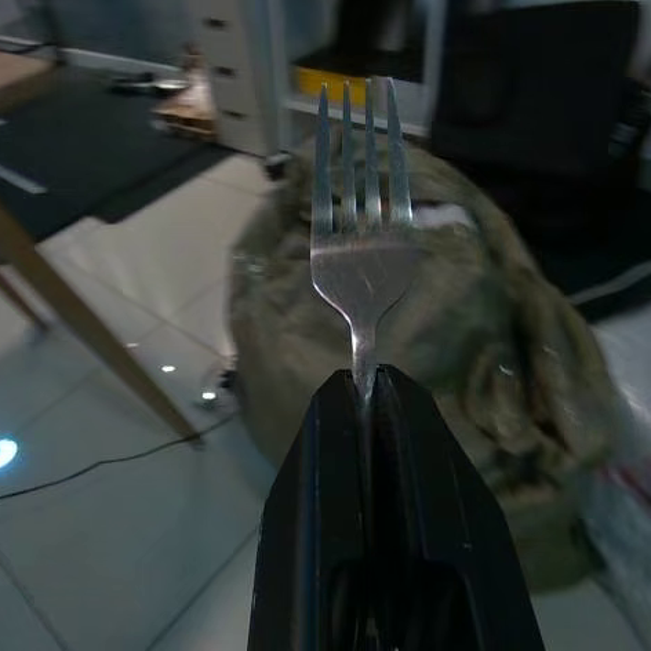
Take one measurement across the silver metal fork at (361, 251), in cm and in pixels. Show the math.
Physical span ~ 2.5 cm
Edge pixels: (311, 251), (417, 251)
Span in pixels = 417 - 311 = 106 px
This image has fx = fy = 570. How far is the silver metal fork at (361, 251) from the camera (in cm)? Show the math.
Distance = focal length * physical span / span in pixels = 570 * 2.5 / 106 = 13.4 cm
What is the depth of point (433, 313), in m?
0.630
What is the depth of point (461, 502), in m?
0.073
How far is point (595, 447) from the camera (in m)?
0.570
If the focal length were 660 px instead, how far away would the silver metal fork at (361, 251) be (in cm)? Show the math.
Distance = focal length * physical span / span in pixels = 660 * 2.5 / 106 = 15.6 cm
